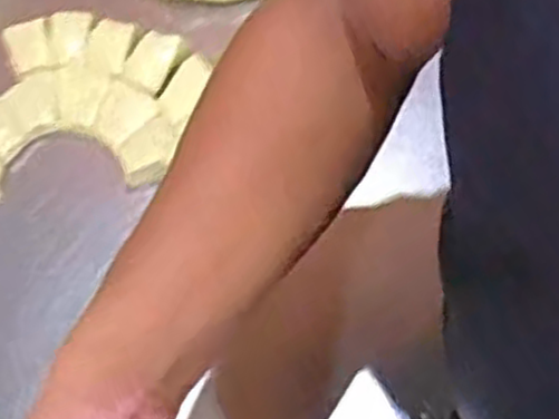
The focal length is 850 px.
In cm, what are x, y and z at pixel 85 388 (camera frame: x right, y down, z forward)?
(-7.6, 7.0, 33.6)

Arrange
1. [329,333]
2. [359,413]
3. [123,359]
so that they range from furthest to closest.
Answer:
[329,333] > [359,413] > [123,359]

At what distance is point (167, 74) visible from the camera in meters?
0.682

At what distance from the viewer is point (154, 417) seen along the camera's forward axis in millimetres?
343

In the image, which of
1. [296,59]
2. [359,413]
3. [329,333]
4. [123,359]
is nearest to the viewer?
[123,359]

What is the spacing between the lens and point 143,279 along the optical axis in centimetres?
36.2

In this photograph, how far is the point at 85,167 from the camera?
2.149 ft

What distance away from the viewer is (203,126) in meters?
0.402

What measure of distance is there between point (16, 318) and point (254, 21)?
0.974 feet

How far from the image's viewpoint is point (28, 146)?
2.179 ft

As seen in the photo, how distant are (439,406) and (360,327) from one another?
0.077 m

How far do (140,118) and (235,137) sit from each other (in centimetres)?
29.1

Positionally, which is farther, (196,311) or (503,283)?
(503,283)

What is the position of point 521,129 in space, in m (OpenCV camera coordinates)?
(0.099, -0.033, 0.352)

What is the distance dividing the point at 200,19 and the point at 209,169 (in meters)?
0.383

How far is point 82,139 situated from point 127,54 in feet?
0.277

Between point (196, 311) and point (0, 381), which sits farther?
point (0, 381)

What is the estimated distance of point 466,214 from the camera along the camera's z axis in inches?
16.50

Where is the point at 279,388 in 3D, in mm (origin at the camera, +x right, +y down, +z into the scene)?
(0, 119, 573)

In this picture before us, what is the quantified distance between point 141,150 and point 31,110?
10.3 cm

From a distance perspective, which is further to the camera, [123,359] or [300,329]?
[300,329]

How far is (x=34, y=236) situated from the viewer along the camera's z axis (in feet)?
2.063

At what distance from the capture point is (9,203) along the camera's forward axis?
25.38 inches
